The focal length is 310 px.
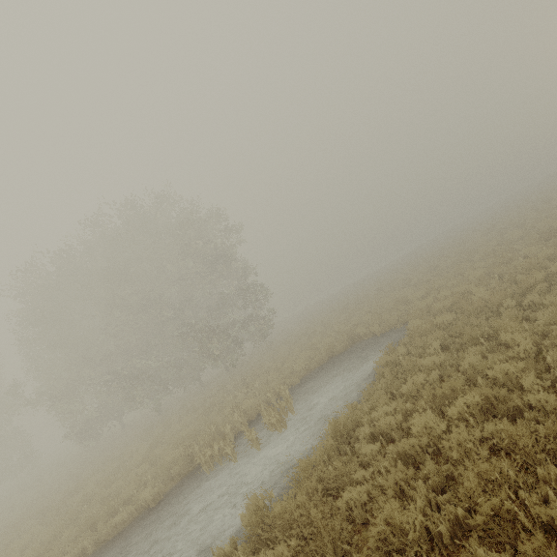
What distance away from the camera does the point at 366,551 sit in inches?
172

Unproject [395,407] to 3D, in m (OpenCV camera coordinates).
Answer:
(2.63, 2.93, 6.90)

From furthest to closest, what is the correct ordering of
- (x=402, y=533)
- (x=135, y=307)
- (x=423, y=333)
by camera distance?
(x=135, y=307), (x=423, y=333), (x=402, y=533)

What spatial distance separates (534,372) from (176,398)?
27824mm

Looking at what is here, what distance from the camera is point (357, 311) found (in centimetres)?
2230

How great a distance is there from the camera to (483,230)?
27513mm

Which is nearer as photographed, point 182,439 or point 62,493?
point 182,439

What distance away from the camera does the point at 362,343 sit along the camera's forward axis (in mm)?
15239

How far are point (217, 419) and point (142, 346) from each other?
13.5 metres

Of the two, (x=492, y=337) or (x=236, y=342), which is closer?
(x=492, y=337)

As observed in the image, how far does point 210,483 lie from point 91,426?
20.9m

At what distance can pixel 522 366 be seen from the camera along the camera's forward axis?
5.64 m

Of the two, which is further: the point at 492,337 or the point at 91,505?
the point at 91,505

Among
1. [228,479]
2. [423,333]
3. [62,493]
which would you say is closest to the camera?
[228,479]

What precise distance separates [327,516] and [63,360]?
3135cm

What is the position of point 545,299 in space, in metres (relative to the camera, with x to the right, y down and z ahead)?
(7.34, 0.59, 8.41)

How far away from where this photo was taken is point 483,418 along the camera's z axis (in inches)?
208

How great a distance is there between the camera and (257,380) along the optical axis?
16.8 m

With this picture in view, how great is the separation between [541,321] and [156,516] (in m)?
11.8

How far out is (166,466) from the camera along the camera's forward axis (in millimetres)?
11520

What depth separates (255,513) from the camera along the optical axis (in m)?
5.82

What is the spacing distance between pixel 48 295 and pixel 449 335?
91.5ft

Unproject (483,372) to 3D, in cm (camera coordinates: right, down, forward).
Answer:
(442, 205, 660)
